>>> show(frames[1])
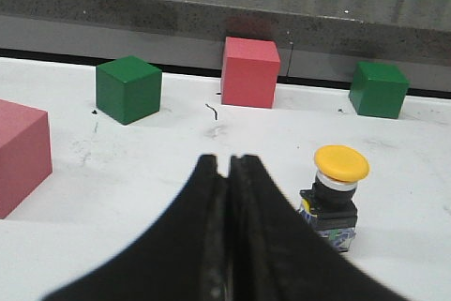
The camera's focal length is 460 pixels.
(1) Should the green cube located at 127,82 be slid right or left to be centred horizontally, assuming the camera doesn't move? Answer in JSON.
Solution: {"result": "right"}
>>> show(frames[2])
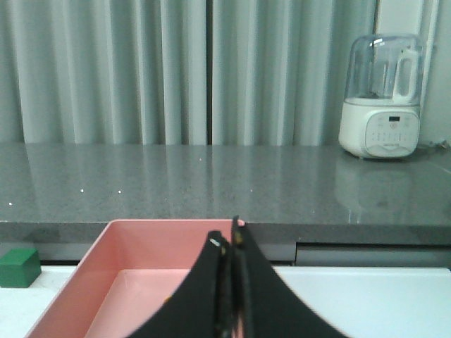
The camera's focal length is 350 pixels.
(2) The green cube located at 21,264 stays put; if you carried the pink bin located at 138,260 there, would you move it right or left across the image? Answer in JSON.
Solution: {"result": "left"}
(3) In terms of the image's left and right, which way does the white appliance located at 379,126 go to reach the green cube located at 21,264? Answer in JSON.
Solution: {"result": "left"}
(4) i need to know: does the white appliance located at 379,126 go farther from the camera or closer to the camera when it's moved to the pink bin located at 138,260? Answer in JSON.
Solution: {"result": "closer"}
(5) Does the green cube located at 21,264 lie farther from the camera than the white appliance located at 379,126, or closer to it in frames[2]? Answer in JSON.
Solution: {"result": "closer"}
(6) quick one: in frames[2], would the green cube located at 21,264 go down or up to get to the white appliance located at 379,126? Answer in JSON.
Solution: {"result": "up"}
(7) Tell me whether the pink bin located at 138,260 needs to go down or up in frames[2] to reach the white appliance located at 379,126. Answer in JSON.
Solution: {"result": "up"}
